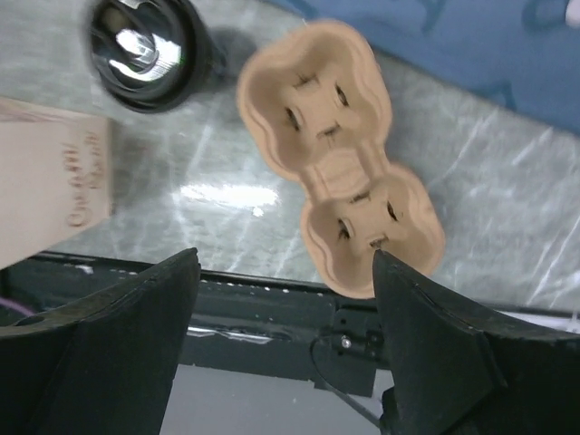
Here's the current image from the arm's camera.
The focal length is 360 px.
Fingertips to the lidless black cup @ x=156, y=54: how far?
Something like 17.7 centimeters.
